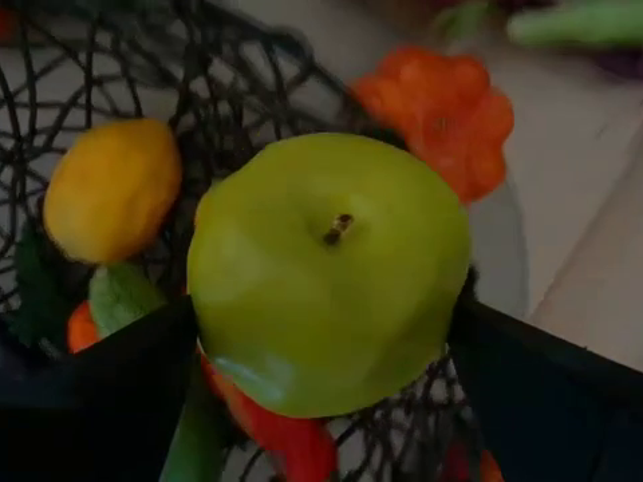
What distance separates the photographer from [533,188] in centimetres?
24.6

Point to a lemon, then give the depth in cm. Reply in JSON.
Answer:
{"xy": [110, 189], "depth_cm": 19.3}

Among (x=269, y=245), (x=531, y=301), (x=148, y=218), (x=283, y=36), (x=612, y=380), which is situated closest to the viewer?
(x=612, y=380)

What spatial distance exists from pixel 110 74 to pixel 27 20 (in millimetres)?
52

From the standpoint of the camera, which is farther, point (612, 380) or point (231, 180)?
point (231, 180)

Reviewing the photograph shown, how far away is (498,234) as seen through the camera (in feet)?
0.827

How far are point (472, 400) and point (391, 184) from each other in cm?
5.2

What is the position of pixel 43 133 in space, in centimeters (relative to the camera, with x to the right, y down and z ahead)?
(-16.4, -6.4, 24.3)

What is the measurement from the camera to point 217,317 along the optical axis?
0.302ft

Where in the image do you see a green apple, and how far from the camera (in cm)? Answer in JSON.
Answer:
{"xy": [327, 269], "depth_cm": 9.0}

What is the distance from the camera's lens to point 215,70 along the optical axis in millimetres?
235

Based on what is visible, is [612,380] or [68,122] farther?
[68,122]

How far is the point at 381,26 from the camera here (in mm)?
230

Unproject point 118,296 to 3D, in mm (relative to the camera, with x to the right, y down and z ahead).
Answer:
(-88, 24, 180)

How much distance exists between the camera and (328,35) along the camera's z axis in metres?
0.231

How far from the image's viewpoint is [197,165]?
9.56 inches

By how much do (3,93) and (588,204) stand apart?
33.9 centimetres

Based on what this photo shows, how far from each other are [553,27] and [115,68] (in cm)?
22.2

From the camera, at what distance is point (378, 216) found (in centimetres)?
9.7
